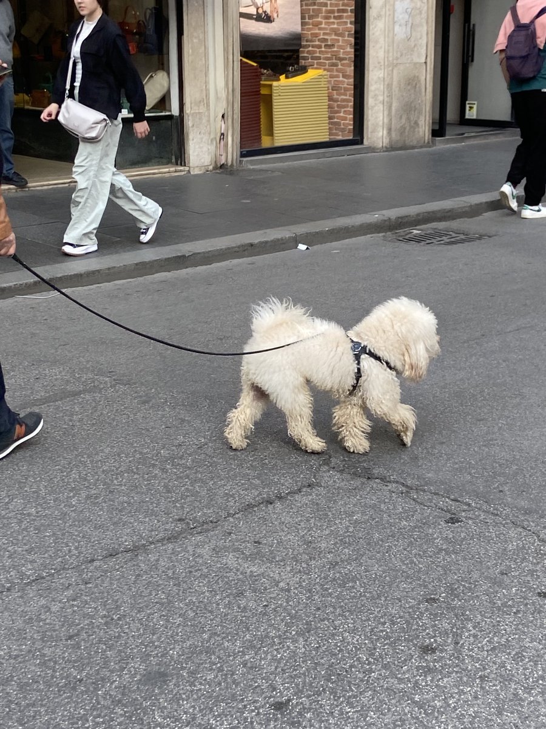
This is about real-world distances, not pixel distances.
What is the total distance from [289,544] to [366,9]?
38.5 ft

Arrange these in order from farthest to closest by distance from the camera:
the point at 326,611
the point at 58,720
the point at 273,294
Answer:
the point at 273,294 → the point at 326,611 → the point at 58,720

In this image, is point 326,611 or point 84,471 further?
point 84,471

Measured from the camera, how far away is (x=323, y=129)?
1377 centimetres

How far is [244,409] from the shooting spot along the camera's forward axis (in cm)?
424

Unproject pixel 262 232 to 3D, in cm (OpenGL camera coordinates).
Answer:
(-9, 123, -866)

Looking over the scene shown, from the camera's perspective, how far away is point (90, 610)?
3057 mm

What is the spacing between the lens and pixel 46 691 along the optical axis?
2660 mm

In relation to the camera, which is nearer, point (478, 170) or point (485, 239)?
point (485, 239)

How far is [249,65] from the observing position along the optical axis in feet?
41.5

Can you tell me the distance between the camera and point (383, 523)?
143 inches

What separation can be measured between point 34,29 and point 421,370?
1007 centimetres

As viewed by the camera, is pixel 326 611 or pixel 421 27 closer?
pixel 326 611

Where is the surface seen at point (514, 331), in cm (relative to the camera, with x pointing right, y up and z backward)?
(157, 21, -602)

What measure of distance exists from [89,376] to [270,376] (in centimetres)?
169

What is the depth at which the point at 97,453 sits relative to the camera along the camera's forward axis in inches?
170

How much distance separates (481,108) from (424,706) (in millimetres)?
15937

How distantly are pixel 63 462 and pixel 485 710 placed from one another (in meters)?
2.34

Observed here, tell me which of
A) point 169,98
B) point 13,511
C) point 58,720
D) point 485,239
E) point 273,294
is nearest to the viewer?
point 58,720

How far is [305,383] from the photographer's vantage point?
4078 millimetres

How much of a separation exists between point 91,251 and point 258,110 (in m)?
5.79

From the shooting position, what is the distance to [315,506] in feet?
12.4

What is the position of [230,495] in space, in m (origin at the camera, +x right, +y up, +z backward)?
(-0.18, -0.55, -3.88)
